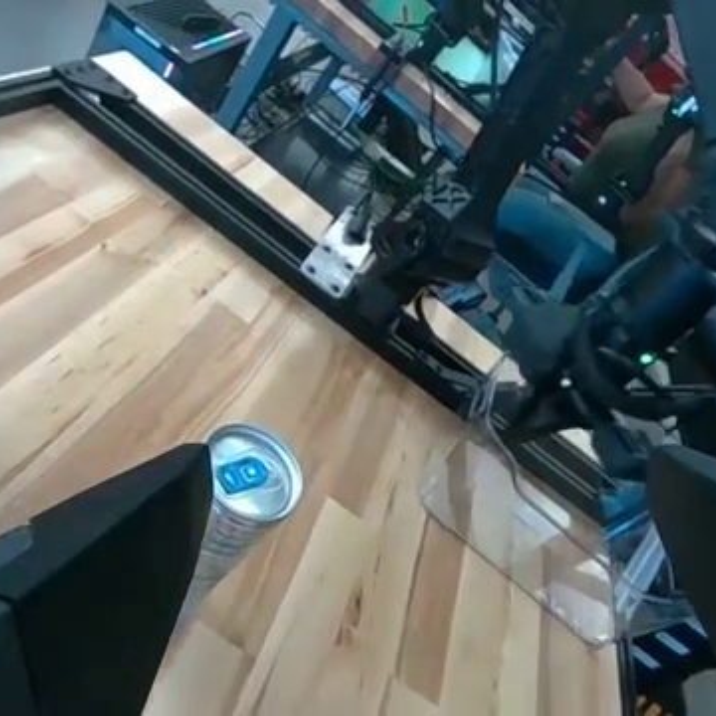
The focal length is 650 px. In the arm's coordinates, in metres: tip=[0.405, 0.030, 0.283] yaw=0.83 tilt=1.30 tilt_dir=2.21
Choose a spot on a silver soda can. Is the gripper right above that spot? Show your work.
Silver soda can: at (259, 484)
Spot straight below the gripper: below the picture
Offset right in the picture ≈ 0.026 m
Offset up in the picture ≈ 0.121 m
Picture right, in the arm's axes = (cos(yaw), sin(yaw)) = (cos(0.83), sin(0.83)) = (0.675, 0.738)
Picture up, in the arm's axes = (-sin(yaw), cos(yaw)) = (-0.738, 0.675)
Move = offset right * picture right + offset up * picture up = 0.026 * (0.675, 0.738) + 0.121 * (-0.738, 0.675) = (-0.072, 0.101) m
Goal = tip + move = (0.405, 0.030) + (-0.072, 0.101) = (0.333, 0.131) m
Distance to move = sqrt((-0.072)^2 + 0.101^2) = 0.124 m
Lined up (within 0.02 m)? 0.124 >= 0.02, so no
